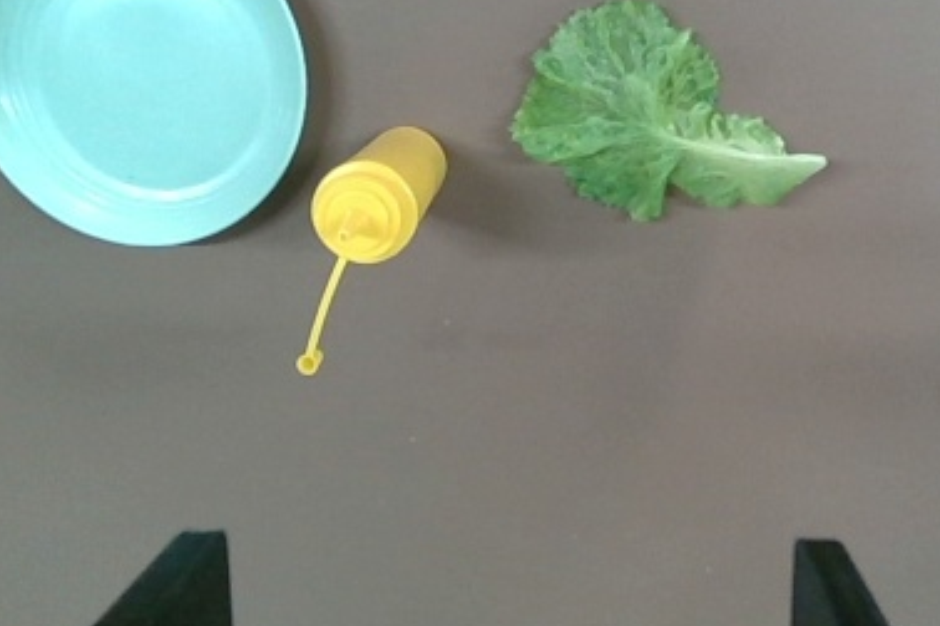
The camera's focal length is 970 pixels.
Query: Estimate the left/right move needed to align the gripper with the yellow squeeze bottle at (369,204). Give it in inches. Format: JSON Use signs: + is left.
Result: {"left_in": 3.2}
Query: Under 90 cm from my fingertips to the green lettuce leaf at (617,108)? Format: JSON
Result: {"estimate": true}
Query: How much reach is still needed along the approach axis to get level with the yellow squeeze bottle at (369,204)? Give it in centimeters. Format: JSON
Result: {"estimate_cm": 26.7}
